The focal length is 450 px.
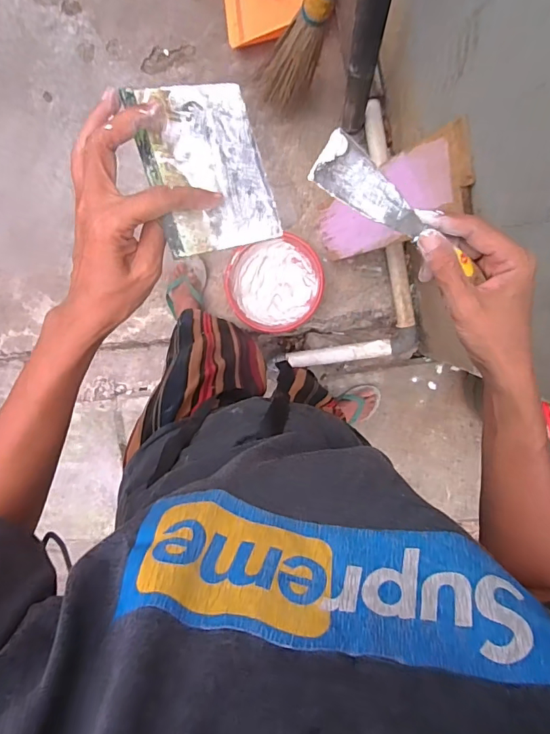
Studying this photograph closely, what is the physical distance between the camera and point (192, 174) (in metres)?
0.318

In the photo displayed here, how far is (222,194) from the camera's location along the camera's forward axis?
327 mm

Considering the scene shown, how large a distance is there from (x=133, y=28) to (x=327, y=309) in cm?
89.8

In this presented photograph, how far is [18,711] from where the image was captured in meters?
0.167

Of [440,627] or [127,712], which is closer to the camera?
[127,712]

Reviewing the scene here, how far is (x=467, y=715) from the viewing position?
187 mm

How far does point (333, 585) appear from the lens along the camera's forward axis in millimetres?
241

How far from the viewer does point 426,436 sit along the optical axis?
1.328 m

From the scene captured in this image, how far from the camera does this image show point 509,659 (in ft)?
0.681

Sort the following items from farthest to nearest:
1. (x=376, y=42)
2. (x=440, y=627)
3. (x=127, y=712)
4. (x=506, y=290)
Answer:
(x=376, y=42) → (x=506, y=290) → (x=440, y=627) → (x=127, y=712)

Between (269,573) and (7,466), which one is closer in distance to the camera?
(269,573)

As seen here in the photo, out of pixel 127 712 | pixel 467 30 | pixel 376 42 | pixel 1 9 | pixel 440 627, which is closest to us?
pixel 127 712

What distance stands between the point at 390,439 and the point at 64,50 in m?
1.395

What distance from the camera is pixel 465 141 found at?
2.185ft

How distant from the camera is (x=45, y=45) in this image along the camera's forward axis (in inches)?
46.82

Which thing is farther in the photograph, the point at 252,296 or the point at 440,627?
the point at 252,296

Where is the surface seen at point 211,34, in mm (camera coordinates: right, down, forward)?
(-166, -867, 1164)

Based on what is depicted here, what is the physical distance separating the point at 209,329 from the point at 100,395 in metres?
0.560

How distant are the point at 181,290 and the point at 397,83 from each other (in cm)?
71.0

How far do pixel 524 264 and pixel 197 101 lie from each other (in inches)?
10.12

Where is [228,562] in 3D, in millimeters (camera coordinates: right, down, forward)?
(-24, 103, 239)

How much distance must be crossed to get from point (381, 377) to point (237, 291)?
485 millimetres

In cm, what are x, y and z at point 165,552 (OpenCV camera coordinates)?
(-5.4, 9.2, 22.7)
